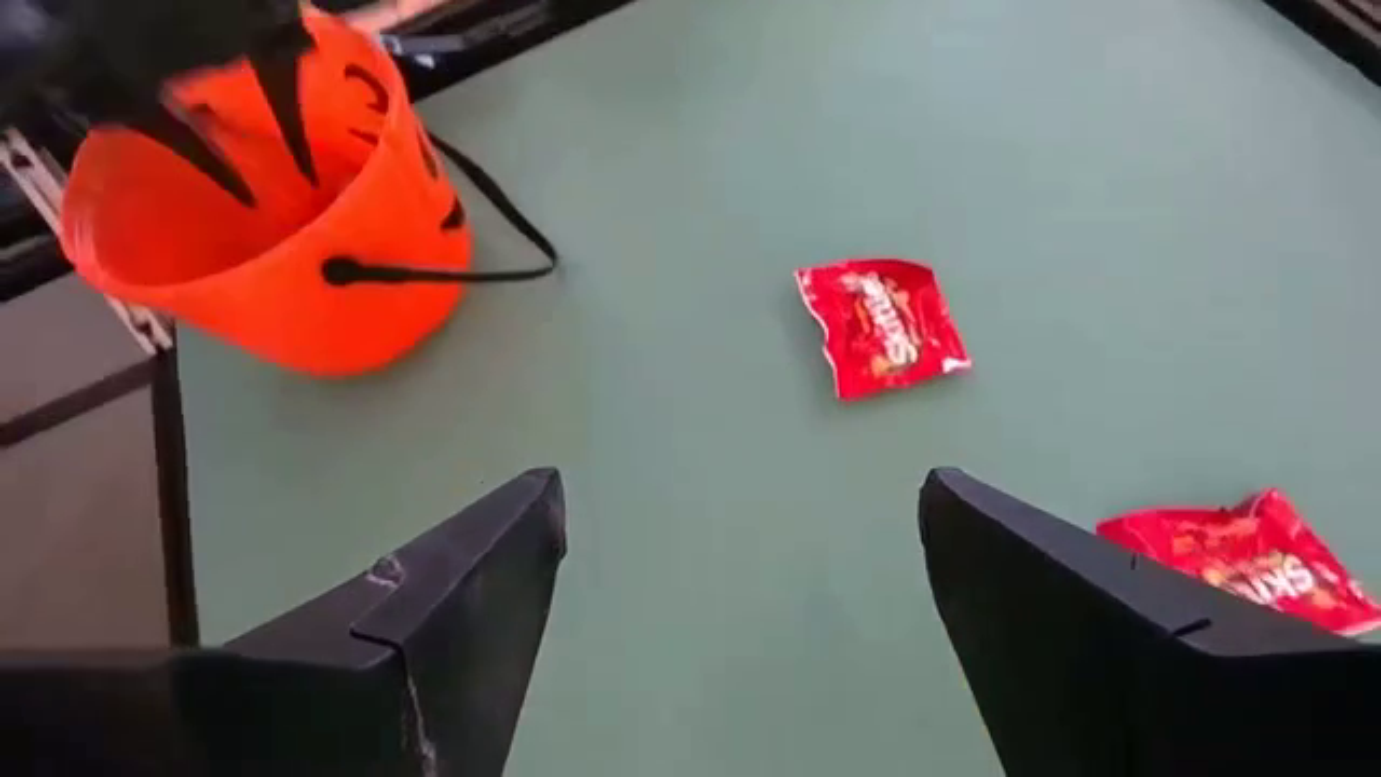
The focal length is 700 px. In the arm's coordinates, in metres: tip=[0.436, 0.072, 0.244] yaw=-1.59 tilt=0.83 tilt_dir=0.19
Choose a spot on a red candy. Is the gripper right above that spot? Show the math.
Red candy: pixel (894, 346)
Where the gripper would land: (829, 654)
Offset right in the image ~ 0.047 m
Offset up in the image ~ 0.152 m
Image right, in the arm's axes = (cos(yaw), sin(yaw)) = (cos(-1.59), sin(-1.59)) = (-0.019, -1.000)
Image up, in the arm's axes = (-sin(yaw), cos(yaw)) = (1.000, -0.019)
Move = offset right * image right + offset up * image up = 0.047 * (-0.019, -1.000) + 0.152 * (1.000, -0.019) = (0.151, -0.050) m
New position = tip + move = (0.436, 0.072) + (0.151, -0.050) = (0.587, 0.022) m
Distance to move = sqrt(0.151**2 + (-0.050)**2) = 0.159 m
Lined up (within 0.02 m)? 0.159 >= 0.02, so no
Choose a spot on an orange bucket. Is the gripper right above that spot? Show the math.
Orange bucket: pixel (203, 247)
Where the gripper would land: (829, 654)
Offset right in the image ~ -0.334 m
Offset up in the image ~ 0.218 m
Image right, in the arm's axes = (cos(yaw), sin(yaw)) = (cos(-1.59), sin(-1.59)) = (-0.019, -1.000)
Image up, in the arm's axes = (-sin(yaw), cos(yaw)) = (1.000, -0.019)
Move = offset right * image right + offset up * image up = -0.334 * (-0.019, -1.000) + 0.218 * (1.000, -0.019) = (0.224, 0.330) m
New position = tip + move = (0.436, 0.072) + (0.224, 0.330) = (0.660, 0.402) m
Distance to move = sqrt(0.224**2 + 0.330**2) = 0.399 m
Lined up (within 0.02 m)? 0.399 >= 0.02, so no
